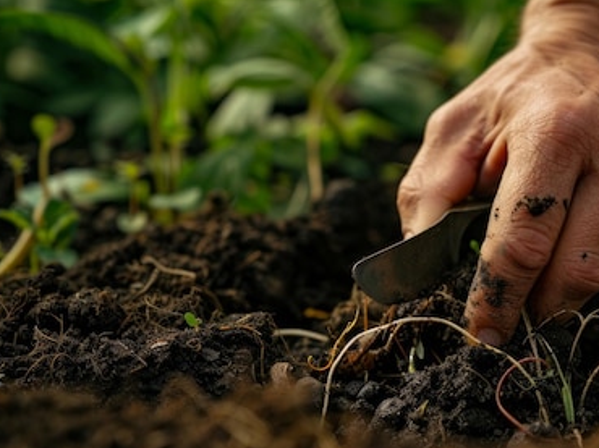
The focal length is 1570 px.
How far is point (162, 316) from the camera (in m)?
0.586
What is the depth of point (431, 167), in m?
0.599
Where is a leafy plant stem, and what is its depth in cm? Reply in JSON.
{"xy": [38, 212], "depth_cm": 66.2}
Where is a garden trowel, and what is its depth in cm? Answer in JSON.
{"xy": [421, 256], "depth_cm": 57.9}
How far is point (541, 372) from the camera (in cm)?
55.3
